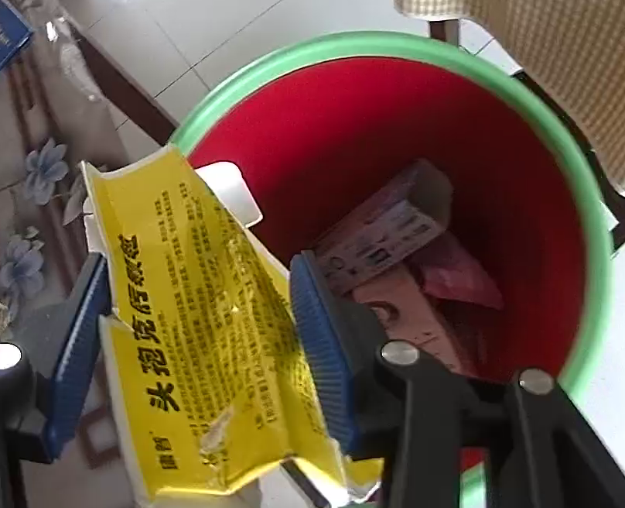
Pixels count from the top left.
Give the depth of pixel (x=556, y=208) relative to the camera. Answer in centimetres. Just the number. 22
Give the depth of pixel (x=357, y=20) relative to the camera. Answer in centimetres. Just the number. 122
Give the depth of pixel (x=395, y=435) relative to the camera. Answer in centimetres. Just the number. 8
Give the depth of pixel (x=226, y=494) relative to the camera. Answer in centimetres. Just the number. 10
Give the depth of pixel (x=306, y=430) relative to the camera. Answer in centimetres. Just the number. 10
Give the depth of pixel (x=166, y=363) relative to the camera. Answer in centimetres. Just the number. 11
